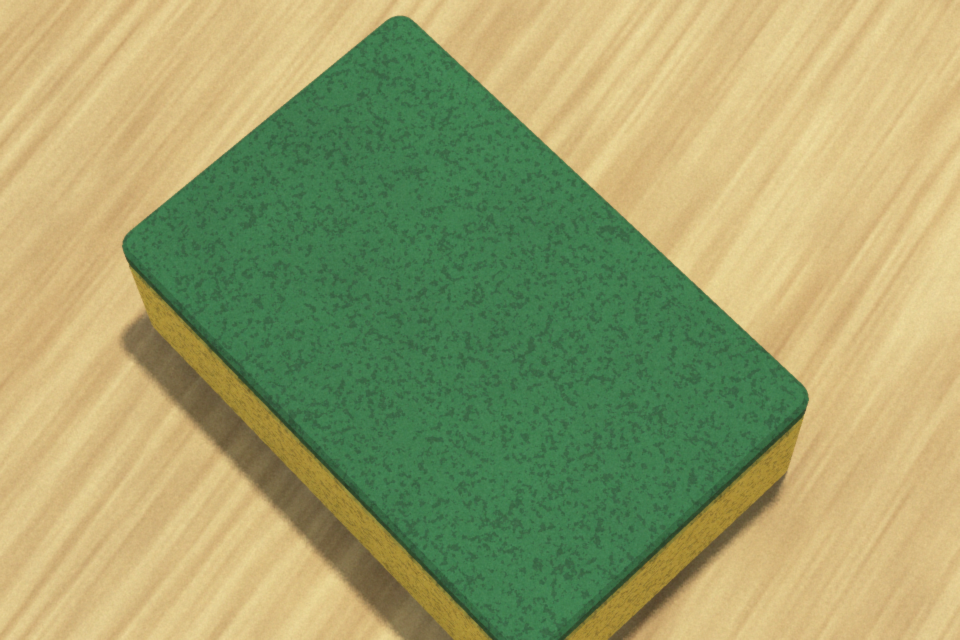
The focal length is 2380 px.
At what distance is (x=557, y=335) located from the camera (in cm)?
43.0

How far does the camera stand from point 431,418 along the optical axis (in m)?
0.42

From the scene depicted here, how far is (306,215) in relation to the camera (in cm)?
44.0

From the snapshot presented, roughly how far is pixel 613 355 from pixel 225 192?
0.08m

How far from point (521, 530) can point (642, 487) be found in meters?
0.02

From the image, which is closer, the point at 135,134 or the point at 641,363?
the point at 641,363

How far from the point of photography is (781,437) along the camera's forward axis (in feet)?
1.41

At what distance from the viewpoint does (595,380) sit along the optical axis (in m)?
0.43

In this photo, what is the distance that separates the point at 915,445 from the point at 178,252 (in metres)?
0.15

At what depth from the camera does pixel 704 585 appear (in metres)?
0.45

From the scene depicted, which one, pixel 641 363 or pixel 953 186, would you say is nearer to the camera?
pixel 641 363

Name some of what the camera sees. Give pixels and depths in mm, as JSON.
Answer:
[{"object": "sponge", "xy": [465, 348], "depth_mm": 429}]

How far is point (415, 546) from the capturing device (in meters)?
0.41

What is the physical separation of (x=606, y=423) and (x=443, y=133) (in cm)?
6.5

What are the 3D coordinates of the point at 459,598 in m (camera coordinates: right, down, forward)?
(-0.004, 0.048, 0.412)

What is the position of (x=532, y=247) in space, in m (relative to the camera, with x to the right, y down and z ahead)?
(0.010, -0.013, 0.437)

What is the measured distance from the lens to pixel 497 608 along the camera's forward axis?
411 millimetres

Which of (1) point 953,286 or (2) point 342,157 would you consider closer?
(2) point 342,157
